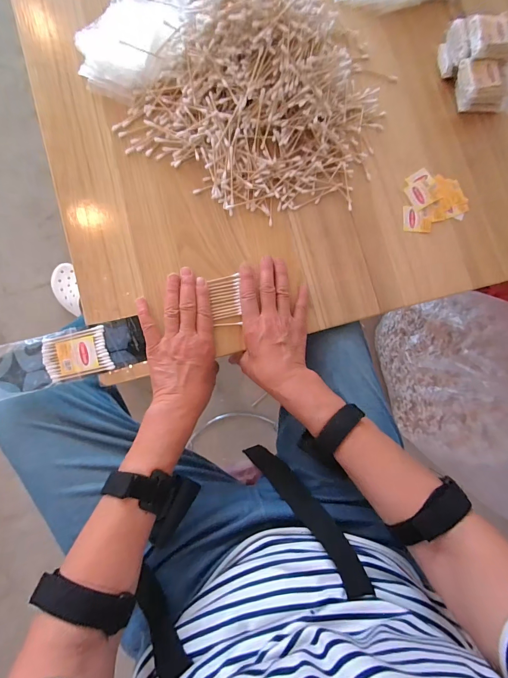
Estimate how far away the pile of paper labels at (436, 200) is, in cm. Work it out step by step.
Edge pixels: (403, 207), (468, 207)
Actual span ≈ 9.9 cm
Span in pixels = 468 - 403 = 65 px
Focal length ≈ 320 px
Depth = focal length × actual span / span in pixels = 320 × 9.9 / 65 = 48.7 cm
